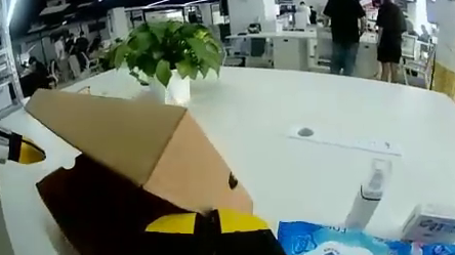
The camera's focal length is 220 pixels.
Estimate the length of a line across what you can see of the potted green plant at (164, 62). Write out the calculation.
True span ≈ 28.0 cm
Edges: (143, 83), (203, 26)
Span in the image = √((203 - 143)² + (83 - 26)²) = 83 px
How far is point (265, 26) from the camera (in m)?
3.684
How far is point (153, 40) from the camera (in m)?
0.579
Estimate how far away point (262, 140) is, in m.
0.474
